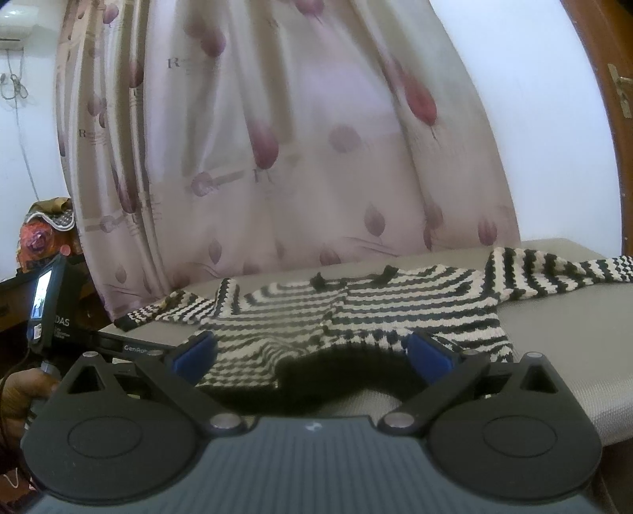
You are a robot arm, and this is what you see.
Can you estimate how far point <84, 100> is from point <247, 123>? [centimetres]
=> Approximately 99.1 cm.
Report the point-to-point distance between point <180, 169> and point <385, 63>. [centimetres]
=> Approximately 68.9 cm.
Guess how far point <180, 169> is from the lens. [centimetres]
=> Approximately 86.2 cm.
